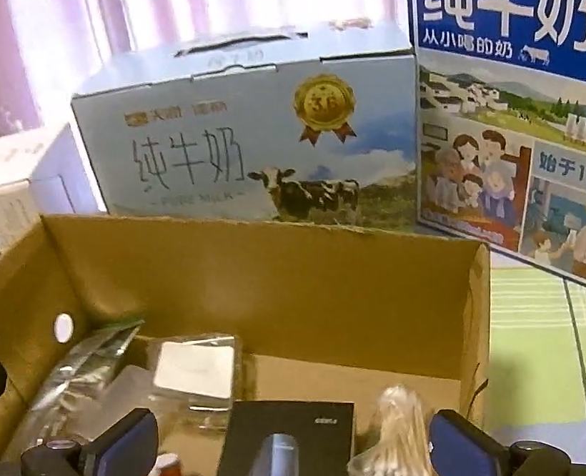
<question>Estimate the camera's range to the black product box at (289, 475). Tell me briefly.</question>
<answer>It's roughly 27.6 centimeters from the lens.</answer>
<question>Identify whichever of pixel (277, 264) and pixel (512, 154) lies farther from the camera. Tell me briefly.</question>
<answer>Pixel (512, 154) is the farther one.</answer>
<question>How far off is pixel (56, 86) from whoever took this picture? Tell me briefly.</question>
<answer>It's about 140.3 centimeters away.</answer>
